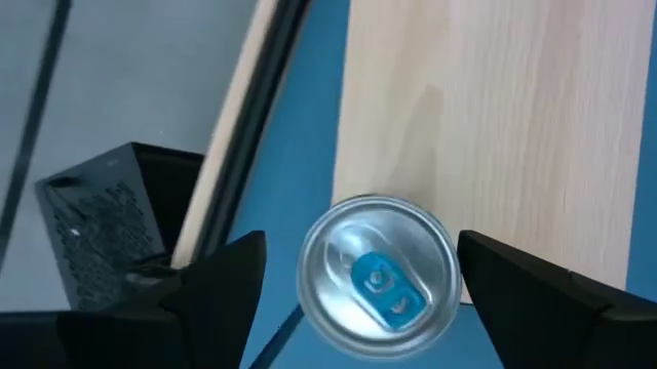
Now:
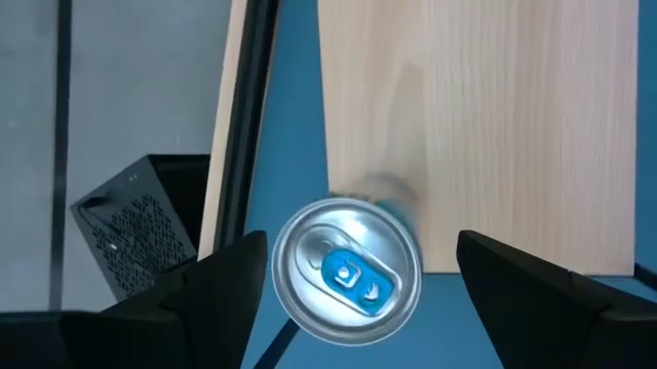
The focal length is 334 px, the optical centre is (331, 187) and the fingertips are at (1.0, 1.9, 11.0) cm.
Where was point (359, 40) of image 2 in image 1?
[386, 57]
